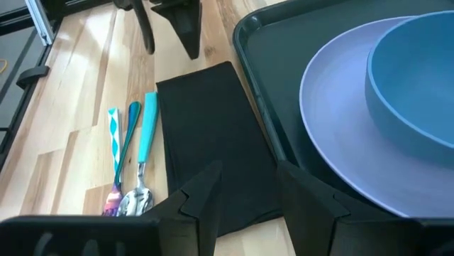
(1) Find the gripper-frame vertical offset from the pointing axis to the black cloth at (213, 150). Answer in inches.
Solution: Down: 2.5in
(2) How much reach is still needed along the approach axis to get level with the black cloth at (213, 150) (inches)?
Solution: Approx. 6.1in
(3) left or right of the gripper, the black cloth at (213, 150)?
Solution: Left
